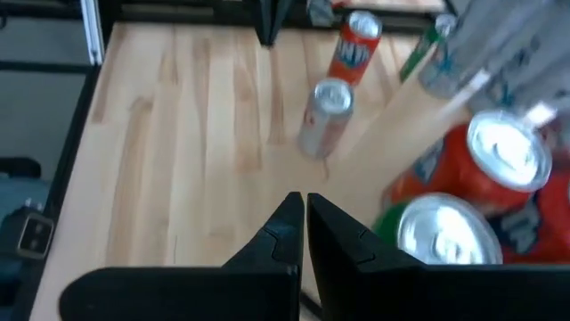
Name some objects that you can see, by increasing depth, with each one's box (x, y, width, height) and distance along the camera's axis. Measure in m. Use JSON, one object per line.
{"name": "green soda can", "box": [372, 193, 130, 72], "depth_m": 0.149}
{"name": "red soda can", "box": [383, 111, 169, 106], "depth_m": 0.175}
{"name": "red soda can", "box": [489, 171, 81, 93], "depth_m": 0.180}
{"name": "silver soda can", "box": [468, 4, 102, 108], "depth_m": 0.277}
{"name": "silver soda can", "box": [419, 0, 137, 99], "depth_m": 0.282}
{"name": "silver soda can", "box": [297, 78, 57, 81], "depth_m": 0.371}
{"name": "red soda can", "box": [327, 11, 55, 75], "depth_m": 0.448}
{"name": "green soda can", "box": [399, 13, 58, 69], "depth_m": 0.482}

